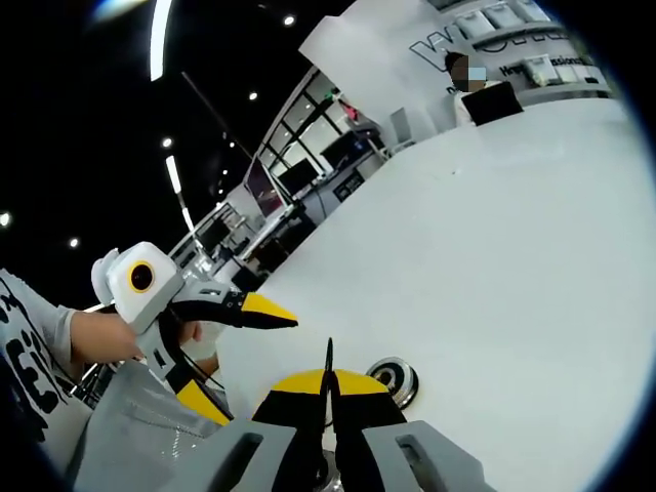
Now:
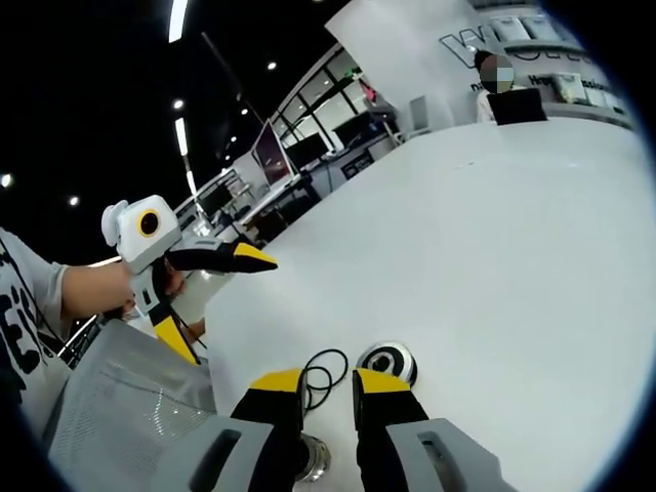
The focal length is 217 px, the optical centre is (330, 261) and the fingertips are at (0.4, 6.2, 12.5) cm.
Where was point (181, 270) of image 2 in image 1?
[190, 320]
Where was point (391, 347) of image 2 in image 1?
[391, 363]
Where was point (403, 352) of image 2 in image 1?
[402, 365]
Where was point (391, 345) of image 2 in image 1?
[391, 361]
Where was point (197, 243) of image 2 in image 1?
[201, 292]
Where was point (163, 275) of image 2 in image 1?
[173, 324]
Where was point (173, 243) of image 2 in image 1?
[175, 292]
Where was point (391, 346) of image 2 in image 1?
[391, 362]
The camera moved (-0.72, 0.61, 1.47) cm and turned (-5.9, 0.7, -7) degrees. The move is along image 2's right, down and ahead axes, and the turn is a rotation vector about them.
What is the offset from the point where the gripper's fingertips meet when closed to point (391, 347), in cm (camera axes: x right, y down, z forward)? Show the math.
In image 1: (391, 363)
Lens distortion: large, but it has little effect on this depth
With the camera's turn undone = (391, 363) rotated by (5.9, -0.7, 7) degrees = (375, 343)
Shift in x = 375 - 391 = -16 px
Pixels from centre = 375 - 330 = 45 px
Depth = (focal length * move right - pixels from centre * move ahead) / shift = (217 * (-0.72) - 45 * 1.47) / (-16) = (-156.24 - 66.15) / (-16) = -222.39 / (-16) = 13.9 cm
Right of the camera: about 4.3 cm
Down from the camera: about 6.1 cm
From the fingertips = (right, down, depth) - fingertips = (4.3, 6.1, 13.9) - (0.4, 6.2, 12.5) = (3.9, -0.1, 1.4) cm
Would closing now pinch that exact spot? maybe
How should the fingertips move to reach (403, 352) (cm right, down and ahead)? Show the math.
In image 1: (402, 365)
Lens distortion: large, but it has little effect on this depth
With the camera's turn undone = (402, 365) rotated by (5.9, -0.7, 7) degrees = (385, 346)
Shift in x = 385 - 403 = -18 px
Pixels from centre = 385 - 330 = 55 px
Depth = (focal length * move right - pixels from centre * move ahead) / shift = (217 * (-0.72) - 55 * 1.47) / (-18) = (-156.24 - 80.85) / (-18) = -237.09 / (-18) = 13.2 cm
Right of the camera: about 5.0 cm
Down from the camera: about 6.1 cm
From the fingertips = (right, down, depth) - fingertips = (5.0, 6.1, 13.2) - (0.4, 6.2, 12.5) = (4.6, -0.1, 0.7) cm
Would closing now pinch that exact spot? maybe
